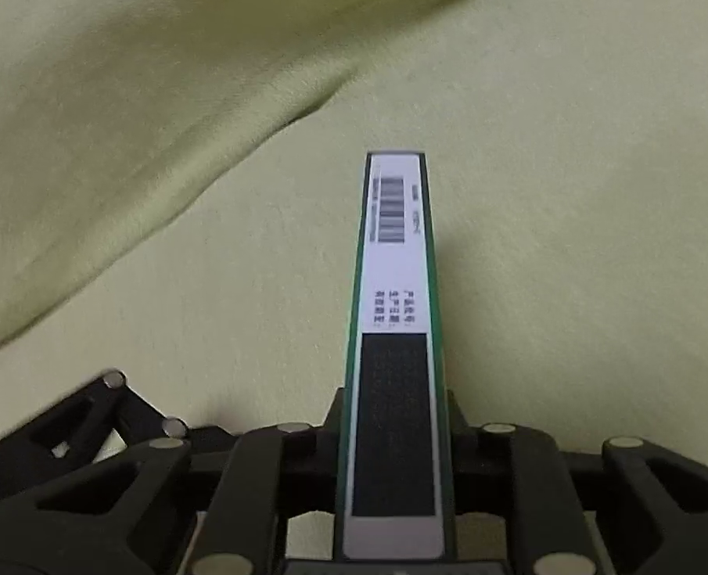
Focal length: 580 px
the surface at (379,295) depth from viewpoint:
0.124 m
the surface at (486,241) camera depth:
0.223 m
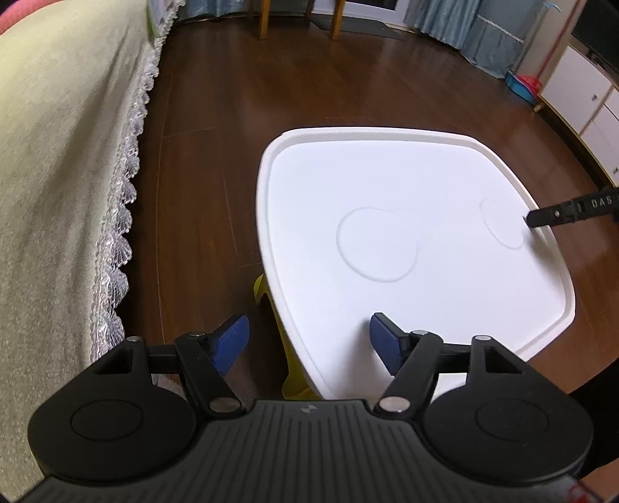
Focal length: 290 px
the surface at (153,264) depth from viewpoint:
0.432 m
the surface at (245,49) camera depth:
0.901 m
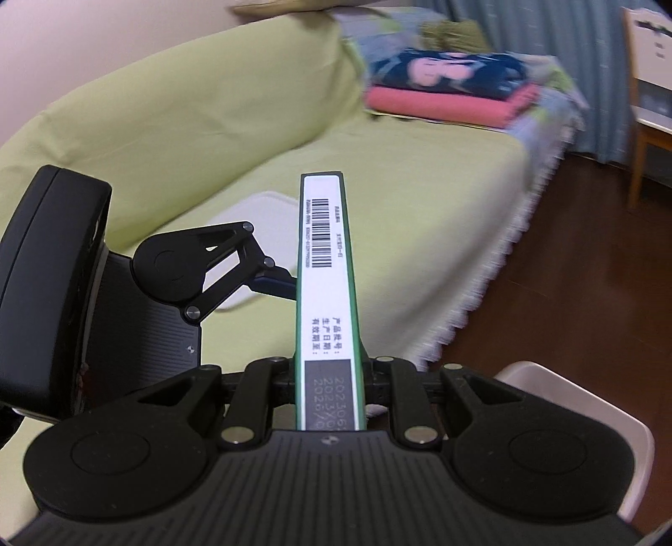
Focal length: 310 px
the surface at (421,276) depth from viewpoint:
0.468 m
the surface at (97,69) camera depth:
0.661 m
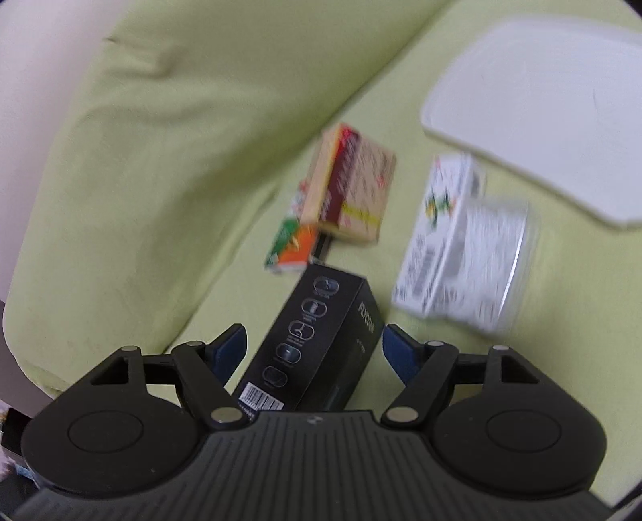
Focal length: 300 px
the surface at (74,158) depth from viewpoint:
0.374 m
the surface at (405,217) camera depth:
0.257 m
